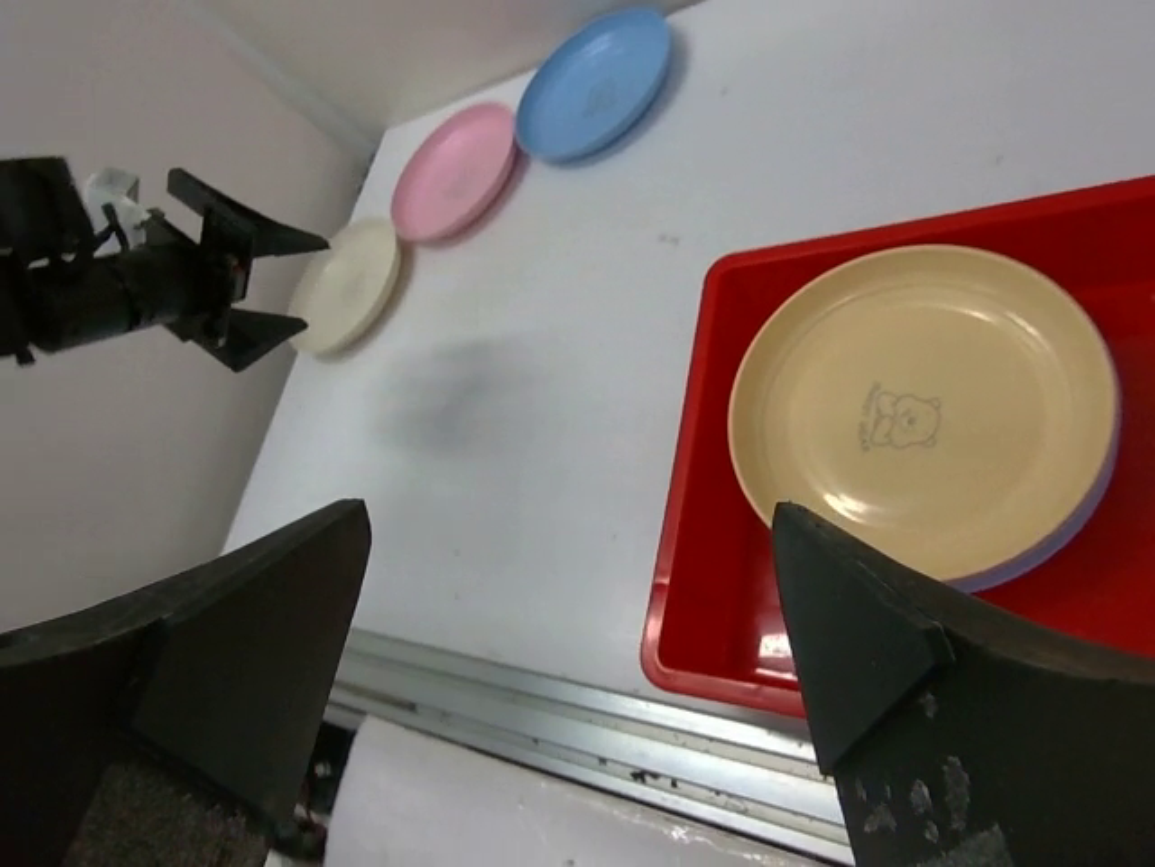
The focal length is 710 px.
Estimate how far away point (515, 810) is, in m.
0.496
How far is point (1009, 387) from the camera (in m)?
0.386
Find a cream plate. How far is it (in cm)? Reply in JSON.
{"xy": [347, 284], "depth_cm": 92.6}
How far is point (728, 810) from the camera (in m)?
0.427
